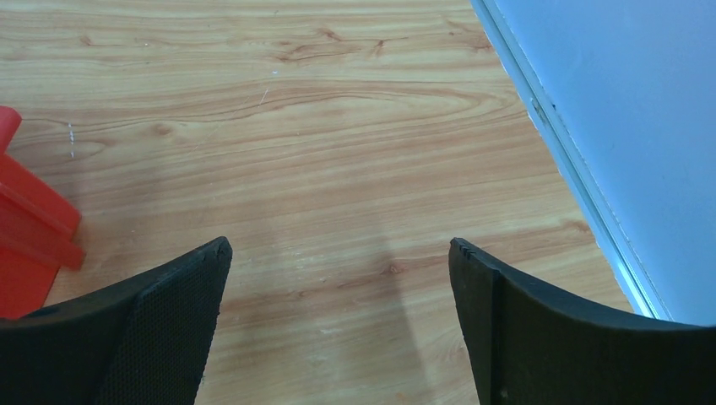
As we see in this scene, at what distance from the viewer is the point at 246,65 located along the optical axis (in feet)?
0.81

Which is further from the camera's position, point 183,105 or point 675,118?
point 675,118

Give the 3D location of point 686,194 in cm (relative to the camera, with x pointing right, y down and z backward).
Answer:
(24.4, -0.4, -26.3)

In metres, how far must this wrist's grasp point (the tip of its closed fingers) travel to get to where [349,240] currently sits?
0.06

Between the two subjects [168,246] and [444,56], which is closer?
[168,246]

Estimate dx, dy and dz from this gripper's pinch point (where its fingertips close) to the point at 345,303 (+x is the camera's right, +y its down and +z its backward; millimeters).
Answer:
(1, 36, -46)

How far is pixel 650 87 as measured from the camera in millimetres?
273

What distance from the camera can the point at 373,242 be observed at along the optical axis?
0.21 metres

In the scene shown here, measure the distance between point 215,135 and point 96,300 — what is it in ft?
0.51

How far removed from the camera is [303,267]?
0.20m

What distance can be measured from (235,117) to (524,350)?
0.670 ft

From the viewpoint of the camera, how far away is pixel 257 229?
202 millimetres

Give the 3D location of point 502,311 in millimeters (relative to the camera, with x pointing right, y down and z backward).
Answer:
(39, 30, -96)

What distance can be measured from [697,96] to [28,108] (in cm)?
42.5

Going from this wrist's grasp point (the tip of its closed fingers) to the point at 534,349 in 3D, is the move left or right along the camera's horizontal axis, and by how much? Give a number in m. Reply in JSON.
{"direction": "right", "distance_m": 0.045}

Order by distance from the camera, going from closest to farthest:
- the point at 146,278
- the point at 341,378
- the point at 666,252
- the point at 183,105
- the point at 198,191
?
the point at 146,278 → the point at 341,378 → the point at 198,191 → the point at 183,105 → the point at 666,252

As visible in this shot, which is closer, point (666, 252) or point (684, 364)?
point (684, 364)

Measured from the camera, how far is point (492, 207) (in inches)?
9.40

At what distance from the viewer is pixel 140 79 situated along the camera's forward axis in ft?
0.74

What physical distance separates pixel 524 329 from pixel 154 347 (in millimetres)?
91

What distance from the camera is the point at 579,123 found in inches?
13.16

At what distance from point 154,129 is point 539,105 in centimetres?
31.2

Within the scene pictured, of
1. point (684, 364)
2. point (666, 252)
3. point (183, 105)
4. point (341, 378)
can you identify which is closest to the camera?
point (684, 364)

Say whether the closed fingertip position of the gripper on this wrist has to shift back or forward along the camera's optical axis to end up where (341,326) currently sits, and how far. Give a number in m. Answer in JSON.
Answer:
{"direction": "forward", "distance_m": 0.040}

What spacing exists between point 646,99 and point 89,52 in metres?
0.40

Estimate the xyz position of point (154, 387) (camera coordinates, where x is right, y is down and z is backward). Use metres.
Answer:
(-0.051, 0.048, -0.092)

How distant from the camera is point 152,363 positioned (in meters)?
0.09
